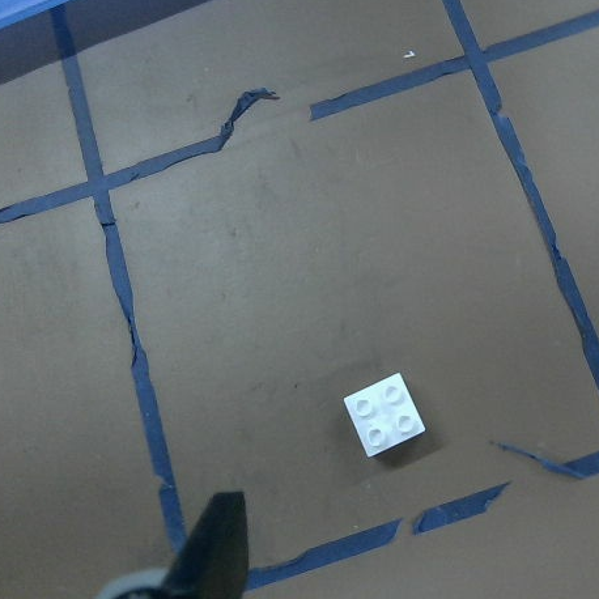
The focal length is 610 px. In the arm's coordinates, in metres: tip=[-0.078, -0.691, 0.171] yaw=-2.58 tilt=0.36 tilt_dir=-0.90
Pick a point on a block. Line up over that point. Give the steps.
Block: pixel (382, 410)
Where the gripper would land: (422, 472)
Offset right in the image ≈ -0.019 m
Offset up in the image ≈ 0.031 m
Image right, in the arm's axes = (cos(yaw), sin(yaw)) = (cos(-2.58), sin(-2.58)) = (-0.846, -0.533)
Image up, in the arm's axes = (-sin(yaw), cos(yaw)) = (0.533, -0.846)
Move = offset right × image right + offset up × image up = -0.019 × (-0.846, -0.533) + 0.031 × (0.533, -0.846) = (0.033, -0.016) m
Goal = tip + move = (-0.078, -0.691) + (0.033, -0.016) = (-0.045, -0.707) m
Length of the move = √(0.033² + (-0.016)²) = 0.037 m
Lined up before the move (within 0.02 m)? 0.037 ≥ 0.02, so no
